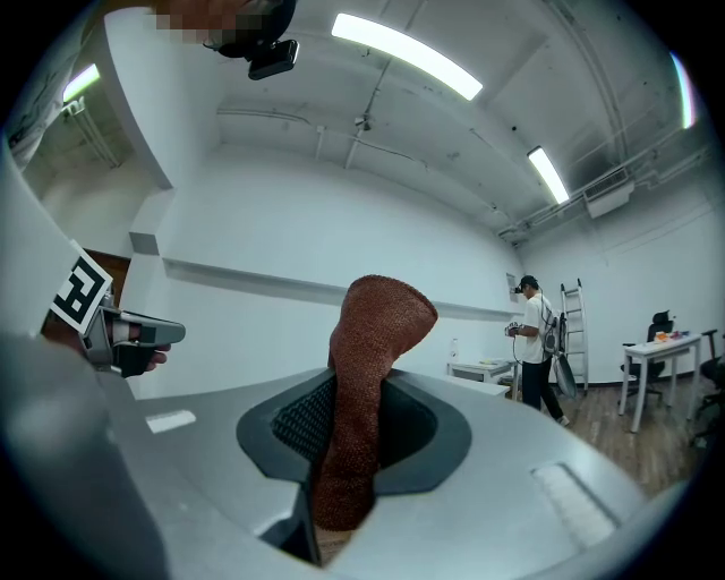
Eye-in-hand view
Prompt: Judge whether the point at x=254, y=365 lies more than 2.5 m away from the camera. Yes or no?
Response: no

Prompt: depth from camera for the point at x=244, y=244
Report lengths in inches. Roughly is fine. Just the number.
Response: 51

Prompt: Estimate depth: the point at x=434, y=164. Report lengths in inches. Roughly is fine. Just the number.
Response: 72

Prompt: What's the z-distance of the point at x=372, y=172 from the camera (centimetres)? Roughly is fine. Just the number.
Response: 203

